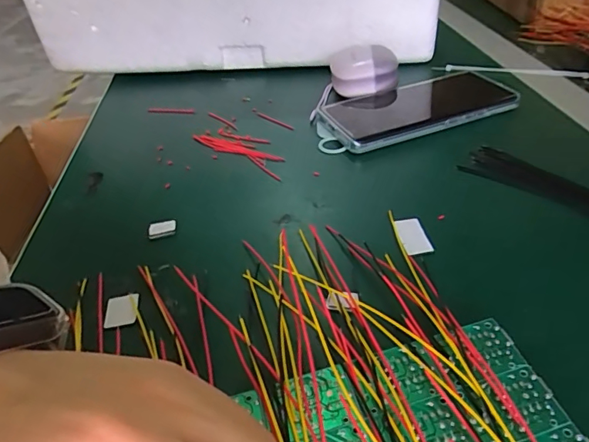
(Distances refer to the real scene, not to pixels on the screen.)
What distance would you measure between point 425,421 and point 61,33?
1.573 feet

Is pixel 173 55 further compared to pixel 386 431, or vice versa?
pixel 173 55

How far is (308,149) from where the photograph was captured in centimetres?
37.0

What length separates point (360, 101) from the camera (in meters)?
0.42

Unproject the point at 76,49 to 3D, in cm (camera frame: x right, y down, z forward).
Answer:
(-21.1, -16.8, 48.2)

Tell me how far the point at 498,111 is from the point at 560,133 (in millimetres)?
56

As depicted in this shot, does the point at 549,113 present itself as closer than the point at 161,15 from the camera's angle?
Yes

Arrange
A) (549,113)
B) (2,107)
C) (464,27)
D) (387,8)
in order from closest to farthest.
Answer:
(549,113) < (387,8) < (464,27) < (2,107)

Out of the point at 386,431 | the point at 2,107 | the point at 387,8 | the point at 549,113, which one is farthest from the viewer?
the point at 2,107

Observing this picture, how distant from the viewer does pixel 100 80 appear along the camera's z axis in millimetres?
2348

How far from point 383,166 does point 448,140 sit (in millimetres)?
61

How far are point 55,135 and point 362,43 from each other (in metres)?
0.80

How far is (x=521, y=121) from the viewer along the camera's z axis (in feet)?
1.21

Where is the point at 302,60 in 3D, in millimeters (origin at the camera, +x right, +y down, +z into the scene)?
(9, -164, 484)

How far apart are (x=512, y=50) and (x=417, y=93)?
153 mm

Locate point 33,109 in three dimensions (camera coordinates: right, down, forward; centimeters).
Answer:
(-123.6, -53.1, 237.7)

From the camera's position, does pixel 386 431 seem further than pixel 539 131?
No

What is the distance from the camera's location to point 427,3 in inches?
17.56

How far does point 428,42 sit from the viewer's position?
0.47 m

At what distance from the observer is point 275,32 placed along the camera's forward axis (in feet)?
1.52

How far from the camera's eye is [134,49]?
0.48 m

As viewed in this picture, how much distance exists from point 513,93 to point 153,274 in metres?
0.32

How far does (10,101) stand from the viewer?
7.910 ft
